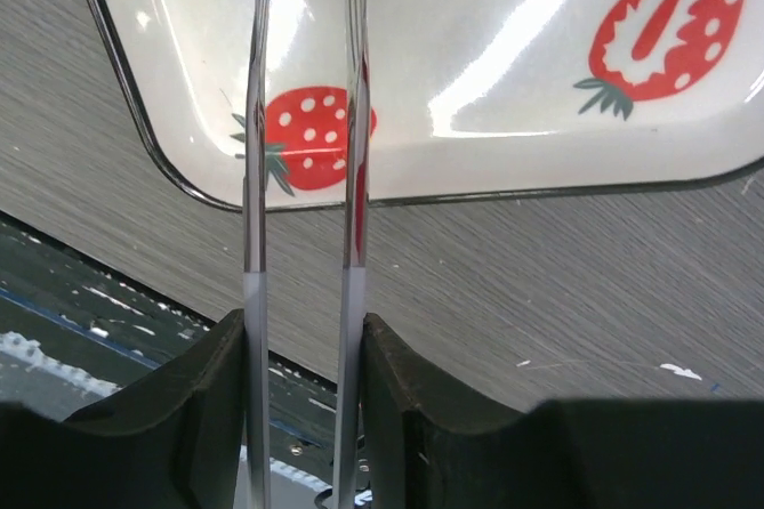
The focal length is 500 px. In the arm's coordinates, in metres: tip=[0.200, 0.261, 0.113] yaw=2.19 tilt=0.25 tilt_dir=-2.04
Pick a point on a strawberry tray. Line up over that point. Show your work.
Strawberry tray: at (561, 83)
Where the gripper would land: (328, 173)
Offset right in the image ≈ 0.090 m
Offset up in the image ≈ 0.043 m
Image right, in the arm's axes = (cos(yaw), sin(yaw)) = (cos(2.19), sin(2.19)) = (-0.580, 0.814)
Image up, in the arm's axes = (-sin(yaw), cos(yaw)) = (-0.814, -0.580)
Move = offset right × image right + offset up × image up = 0.090 × (-0.580, 0.814) + 0.043 × (-0.814, -0.580) = (-0.087, 0.048) m
New position = tip + move = (0.200, 0.261) + (-0.087, 0.048) = (0.113, 0.309) m
Length of the move = √((-0.087)² + 0.048²) = 0.099 m
Already lined up (within 0.02 m)? 0.099 ≥ 0.02, so no
